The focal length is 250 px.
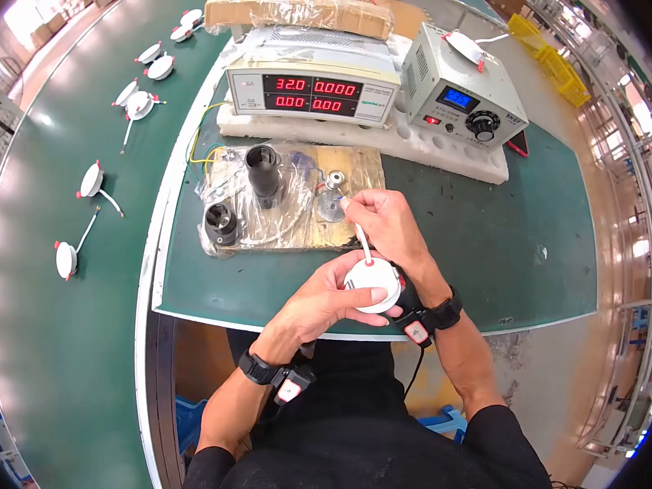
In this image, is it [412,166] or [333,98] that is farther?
[412,166]

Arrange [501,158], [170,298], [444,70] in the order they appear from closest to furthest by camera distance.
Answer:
1. [444,70]
2. [170,298]
3. [501,158]

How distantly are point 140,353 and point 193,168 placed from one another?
33.3cm

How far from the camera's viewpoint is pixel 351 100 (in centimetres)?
28.3

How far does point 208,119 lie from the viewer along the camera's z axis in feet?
1.256

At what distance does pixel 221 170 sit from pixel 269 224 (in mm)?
115

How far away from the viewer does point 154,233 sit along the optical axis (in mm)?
352

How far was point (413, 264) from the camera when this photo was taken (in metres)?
0.285

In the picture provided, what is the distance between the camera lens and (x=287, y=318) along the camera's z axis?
27.6cm

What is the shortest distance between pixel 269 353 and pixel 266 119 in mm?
335

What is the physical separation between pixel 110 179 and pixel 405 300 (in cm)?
61.5

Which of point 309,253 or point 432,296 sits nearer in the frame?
point 432,296

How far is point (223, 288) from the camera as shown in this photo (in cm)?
33.5

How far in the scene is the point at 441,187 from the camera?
40.7 cm

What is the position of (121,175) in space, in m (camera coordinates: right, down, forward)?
(-0.421, -0.143, 0.374)

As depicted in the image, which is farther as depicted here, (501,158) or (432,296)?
(501,158)

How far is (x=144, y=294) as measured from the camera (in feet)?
1.081

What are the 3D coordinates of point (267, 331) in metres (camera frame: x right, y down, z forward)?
(-0.070, 0.106, 0.285)

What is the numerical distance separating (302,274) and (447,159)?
31.0 cm

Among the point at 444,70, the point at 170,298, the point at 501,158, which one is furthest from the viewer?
the point at 501,158

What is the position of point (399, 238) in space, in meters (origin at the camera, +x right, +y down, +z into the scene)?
(0.085, -0.007, 0.281)

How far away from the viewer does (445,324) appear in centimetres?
29.3

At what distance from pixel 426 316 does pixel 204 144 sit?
44.6cm
